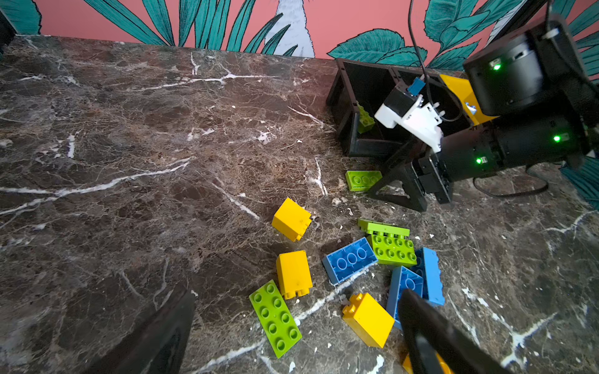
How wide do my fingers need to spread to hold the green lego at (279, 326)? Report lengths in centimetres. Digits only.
3.1
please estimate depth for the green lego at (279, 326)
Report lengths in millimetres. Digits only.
225
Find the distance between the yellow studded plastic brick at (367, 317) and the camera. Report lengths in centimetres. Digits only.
22.9
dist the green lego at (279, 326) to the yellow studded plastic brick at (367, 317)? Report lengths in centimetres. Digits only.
9.5
